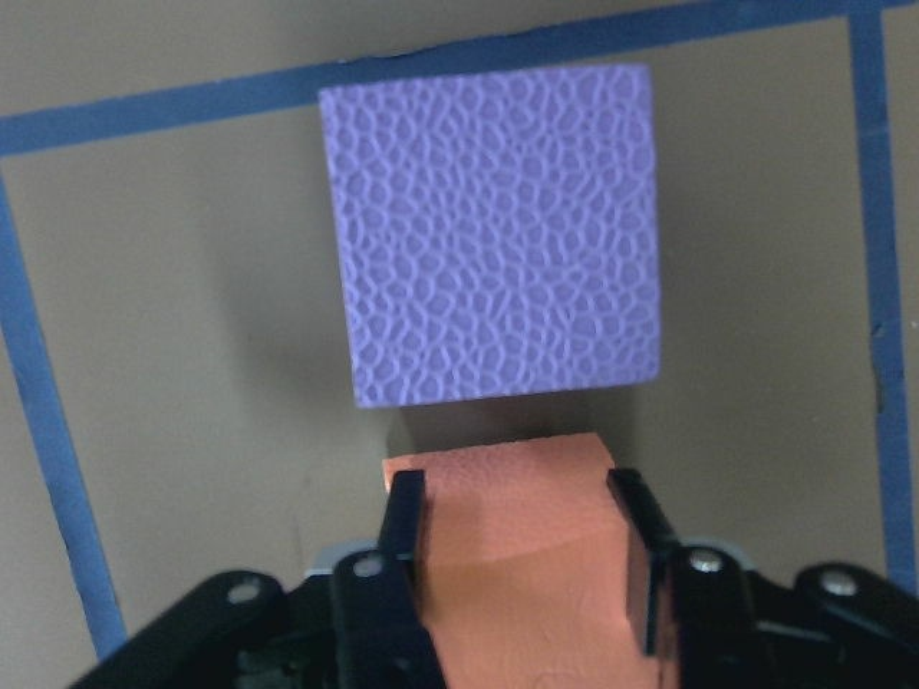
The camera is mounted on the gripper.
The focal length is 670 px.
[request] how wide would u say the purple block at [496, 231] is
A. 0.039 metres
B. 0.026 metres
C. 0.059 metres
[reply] C
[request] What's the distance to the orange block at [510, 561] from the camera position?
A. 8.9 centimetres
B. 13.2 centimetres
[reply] B
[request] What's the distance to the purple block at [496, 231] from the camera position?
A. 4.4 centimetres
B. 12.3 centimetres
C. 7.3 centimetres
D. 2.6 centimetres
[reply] B
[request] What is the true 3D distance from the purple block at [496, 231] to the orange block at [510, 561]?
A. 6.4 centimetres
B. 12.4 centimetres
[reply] A
